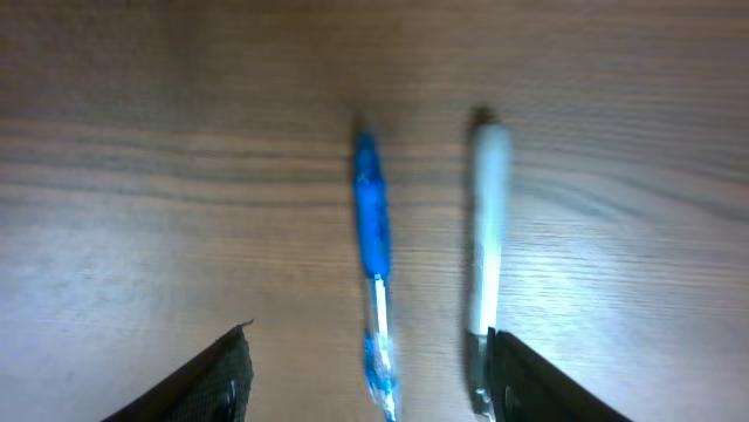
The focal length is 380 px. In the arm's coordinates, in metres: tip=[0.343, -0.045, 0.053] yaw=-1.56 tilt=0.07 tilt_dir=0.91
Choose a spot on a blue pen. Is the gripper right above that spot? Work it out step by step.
Blue pen: pixel (372, 226)
Going straight down, the gripper lands at: (379, 245)
Offset right in the image ≈ -0.003 m
Offset up in the image ≈ 0.008 m
Image right, in the arm's axes = (cos(yaw), sin(yaw)) = (cos(-1.56), sin(-1.56)) = (0.011, -1.000)
Image up, in the arm's axes = (-sin(yaw), cos(yaw)) = (1.000, 0.011)
Move = offset right · image right + offset up · image up = -0.003 · (0.011, -1.000) + 0.008 · (1.000, 0.011) = (0.008, 0.003) m
Target = tip + move = (0.343, -0.045) + (0.008, 0.003) = (0.351, -0.042) m
Length of the move = √(0.008² + 0.003²) = 0.009 m
Lined up (within 0.02 m)? 0.009 < 0.02, so yes
